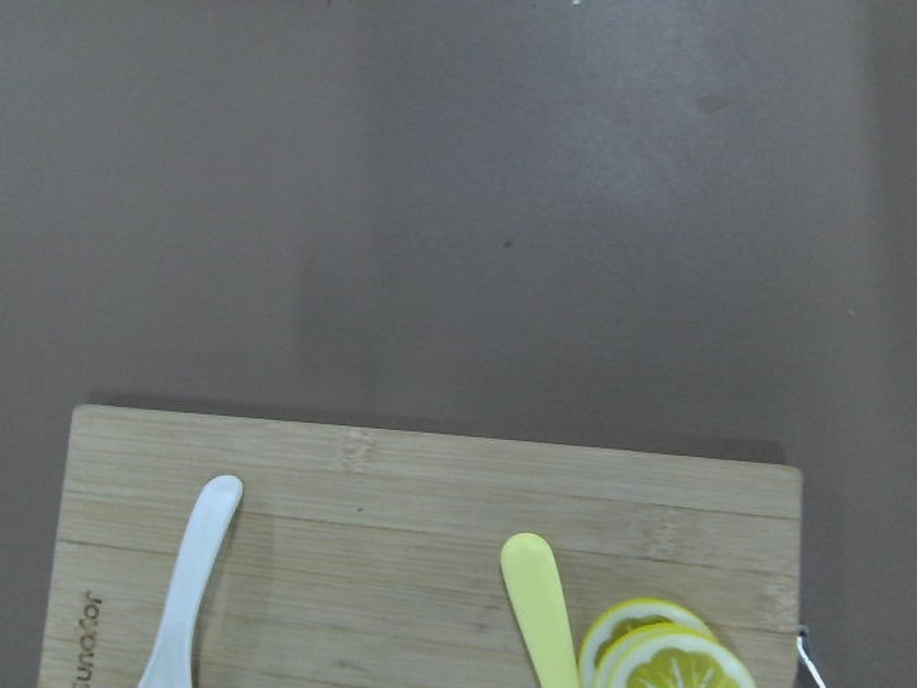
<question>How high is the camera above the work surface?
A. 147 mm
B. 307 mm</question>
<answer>B</answer>
